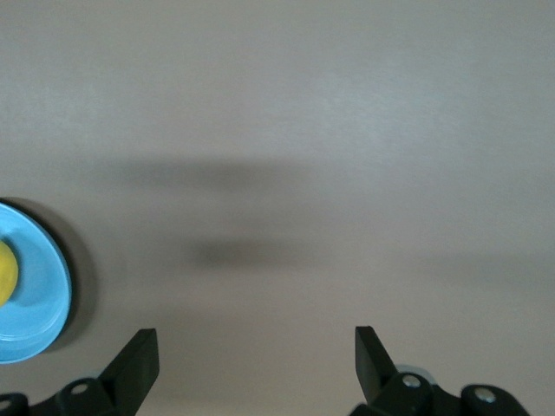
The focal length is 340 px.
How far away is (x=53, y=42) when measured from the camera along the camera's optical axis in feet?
1.134

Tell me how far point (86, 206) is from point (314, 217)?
0.843 ft

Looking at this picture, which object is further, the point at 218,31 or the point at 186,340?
the point at 186,340

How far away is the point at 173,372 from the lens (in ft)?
1.344

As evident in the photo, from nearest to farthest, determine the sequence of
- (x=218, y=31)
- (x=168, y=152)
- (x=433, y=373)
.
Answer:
(x=218, y=31)
(x=168, y=152)
(x=433, y=373)

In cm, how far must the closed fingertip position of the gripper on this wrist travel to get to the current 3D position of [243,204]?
21.2

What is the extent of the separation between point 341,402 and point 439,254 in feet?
0.698

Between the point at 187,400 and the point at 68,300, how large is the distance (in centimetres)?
18.8

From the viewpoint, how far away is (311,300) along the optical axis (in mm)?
378

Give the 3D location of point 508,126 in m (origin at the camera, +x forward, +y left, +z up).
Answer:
(0.329, -0.227, 0.082)

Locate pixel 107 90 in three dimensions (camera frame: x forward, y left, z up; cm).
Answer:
(35.1, 18.2, 12.5)

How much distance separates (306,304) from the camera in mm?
380

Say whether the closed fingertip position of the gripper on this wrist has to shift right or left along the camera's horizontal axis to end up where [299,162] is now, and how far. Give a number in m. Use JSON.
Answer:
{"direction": "right", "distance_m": 0.032}

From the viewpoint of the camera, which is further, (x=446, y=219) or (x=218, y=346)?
(x=218, y=346)

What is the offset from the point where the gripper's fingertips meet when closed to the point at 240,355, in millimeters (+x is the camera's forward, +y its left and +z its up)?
(235, 35, -115)

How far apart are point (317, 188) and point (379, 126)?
88 millimetres

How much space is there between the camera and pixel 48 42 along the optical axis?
0.346 meters

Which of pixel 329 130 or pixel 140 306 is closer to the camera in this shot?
pixel 329 130

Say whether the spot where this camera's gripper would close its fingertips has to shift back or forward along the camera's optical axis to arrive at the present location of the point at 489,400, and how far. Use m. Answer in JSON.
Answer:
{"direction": "back", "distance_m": 0.072}

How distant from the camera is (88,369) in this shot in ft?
1.371

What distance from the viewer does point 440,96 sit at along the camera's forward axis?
0.328 m

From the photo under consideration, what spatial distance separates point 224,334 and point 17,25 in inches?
15.68

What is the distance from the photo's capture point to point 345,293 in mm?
374

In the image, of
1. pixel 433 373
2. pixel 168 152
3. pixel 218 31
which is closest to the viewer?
pixel 218 31

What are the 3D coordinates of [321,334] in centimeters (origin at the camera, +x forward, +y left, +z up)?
(38.6, -4.8, -14.4)

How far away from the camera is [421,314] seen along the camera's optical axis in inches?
14.65

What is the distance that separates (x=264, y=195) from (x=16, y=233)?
0.291 metres
